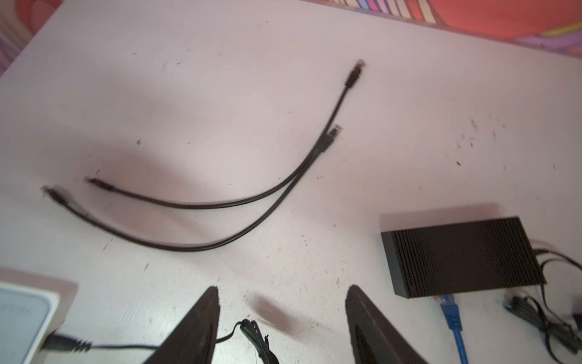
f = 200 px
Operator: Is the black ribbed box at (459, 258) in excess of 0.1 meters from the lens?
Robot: yep
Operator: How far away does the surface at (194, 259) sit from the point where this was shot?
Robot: 0.267 meters
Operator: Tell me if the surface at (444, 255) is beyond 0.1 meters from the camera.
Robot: yep
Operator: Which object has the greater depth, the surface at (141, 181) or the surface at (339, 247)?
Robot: the surface at (141, 181)
